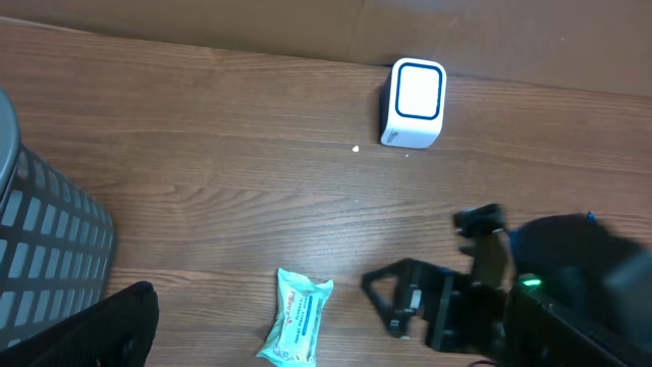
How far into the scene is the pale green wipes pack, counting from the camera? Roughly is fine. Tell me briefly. Around 42 cm.
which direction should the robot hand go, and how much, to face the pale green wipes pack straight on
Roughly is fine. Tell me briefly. Approximately 5 cm left and 30 cm down.
